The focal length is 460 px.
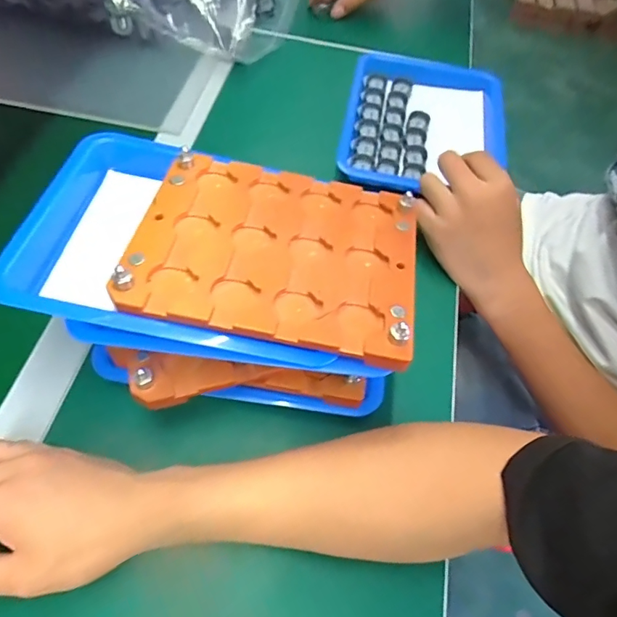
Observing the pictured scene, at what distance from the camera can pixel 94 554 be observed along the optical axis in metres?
0.252

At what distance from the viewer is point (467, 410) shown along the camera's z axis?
0.496 meters

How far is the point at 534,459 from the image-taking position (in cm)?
26.2

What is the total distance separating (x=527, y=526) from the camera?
0.797 feet

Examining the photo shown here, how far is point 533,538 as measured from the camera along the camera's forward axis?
24.0cm

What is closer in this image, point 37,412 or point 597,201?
point 37,412

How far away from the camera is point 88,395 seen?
350 mm

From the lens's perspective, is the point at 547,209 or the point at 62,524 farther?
the point at 547,209

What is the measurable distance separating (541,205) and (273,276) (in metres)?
0.530

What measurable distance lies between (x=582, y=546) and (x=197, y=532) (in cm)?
20.5

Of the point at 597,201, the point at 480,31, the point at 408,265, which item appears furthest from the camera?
the point at 480,31

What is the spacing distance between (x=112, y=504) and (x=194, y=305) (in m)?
0.122

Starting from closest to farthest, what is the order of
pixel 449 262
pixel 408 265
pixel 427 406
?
1. pixel 408 265
2. pixel 449 262
3. pixel 427 406

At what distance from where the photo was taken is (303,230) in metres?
0.330

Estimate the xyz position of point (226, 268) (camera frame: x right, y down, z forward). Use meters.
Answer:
(-0.054, -0.026, 0.299)

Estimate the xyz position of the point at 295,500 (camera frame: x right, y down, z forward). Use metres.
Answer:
(-0.008, 0.120, 0.286)

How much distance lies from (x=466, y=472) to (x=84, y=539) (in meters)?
0.220

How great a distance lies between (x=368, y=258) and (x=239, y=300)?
98mm

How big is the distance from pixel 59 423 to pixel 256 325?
0.184m

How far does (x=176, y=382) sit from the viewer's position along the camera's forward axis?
0.995ft

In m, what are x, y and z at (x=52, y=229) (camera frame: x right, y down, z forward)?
(-0.173, -0.054, 0.310)

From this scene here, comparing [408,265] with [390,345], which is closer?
[390,345]

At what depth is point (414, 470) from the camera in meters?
0.283
